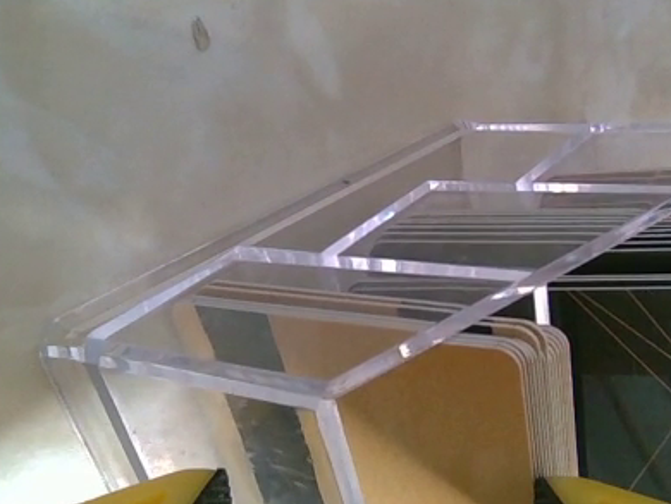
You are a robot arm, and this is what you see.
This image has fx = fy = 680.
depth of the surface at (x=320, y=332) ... 0.091 metres
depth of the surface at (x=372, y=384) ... 0.093 metres
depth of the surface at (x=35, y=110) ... 0.093 metres
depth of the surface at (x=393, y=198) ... 0.127 metres
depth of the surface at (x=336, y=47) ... 0.122 metres
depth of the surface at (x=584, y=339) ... 0.095 metres
